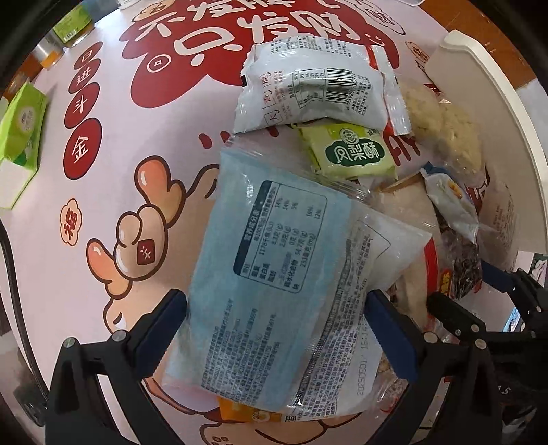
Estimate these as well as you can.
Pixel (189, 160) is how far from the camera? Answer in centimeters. 12.6 cm.
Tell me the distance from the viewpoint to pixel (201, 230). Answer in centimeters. 12.5 cm.
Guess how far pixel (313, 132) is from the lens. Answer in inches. 4.7 in.
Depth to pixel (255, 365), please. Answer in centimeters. 8.7 cm.
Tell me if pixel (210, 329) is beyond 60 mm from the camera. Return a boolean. True
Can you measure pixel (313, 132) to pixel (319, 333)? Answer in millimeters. 113 mm.
